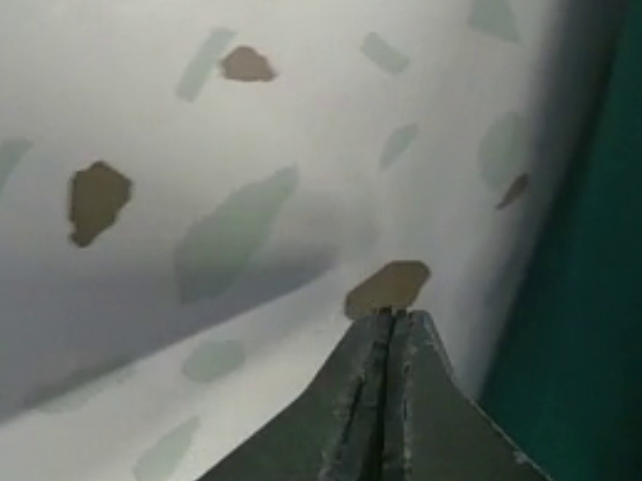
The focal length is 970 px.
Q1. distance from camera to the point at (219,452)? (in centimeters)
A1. 17.5

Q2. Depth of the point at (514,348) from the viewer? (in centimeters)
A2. 19.8

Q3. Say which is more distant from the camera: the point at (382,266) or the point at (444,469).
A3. point at (382,266)

